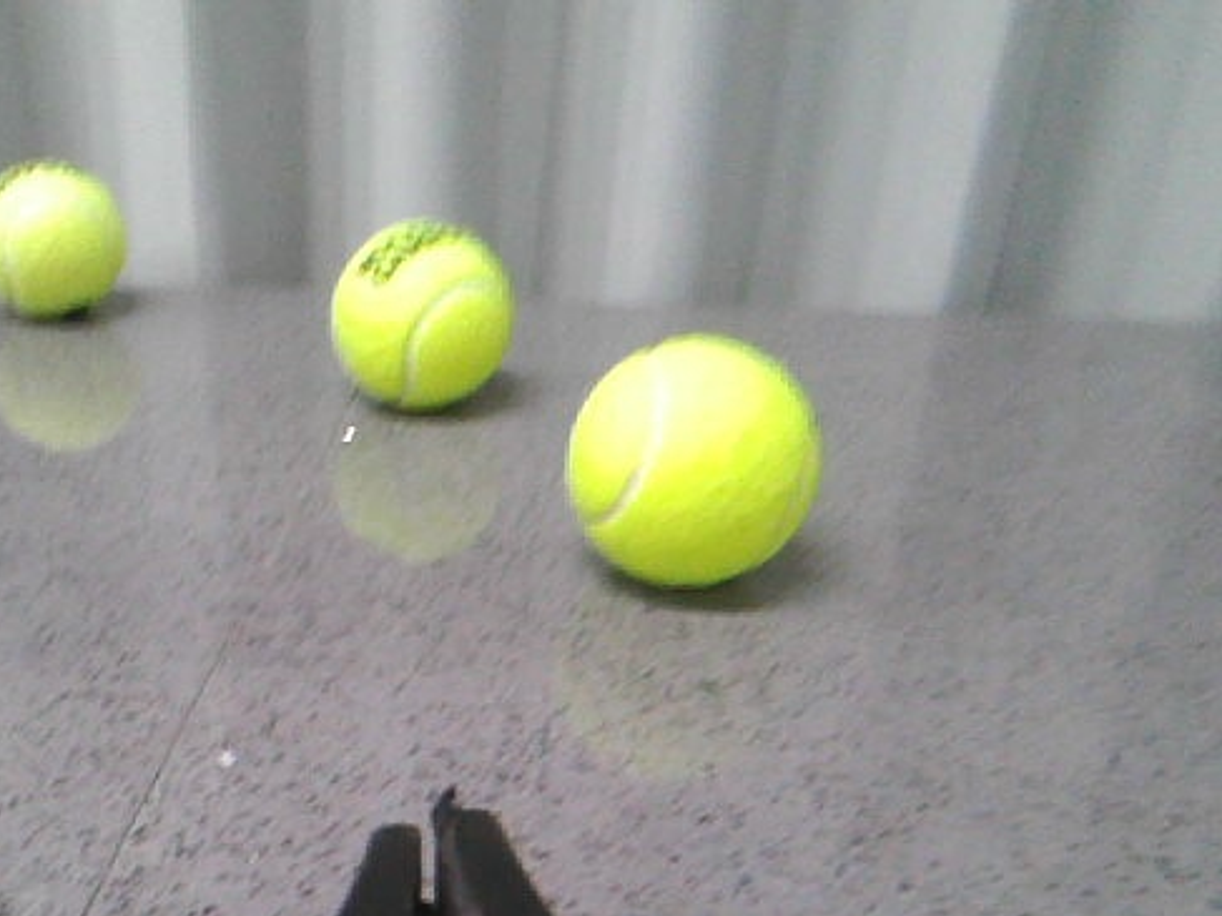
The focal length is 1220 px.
What gripper opening do I need for the tennis ball at <425, 307>? Answer in centimeters. Tell me briefly. -> 6.8 centimeters, roughly.
distance from camera to the tennis ball at <425, 307>? Answer in centimeters. Tell me briefly. -> 43.3 centimeters or so.
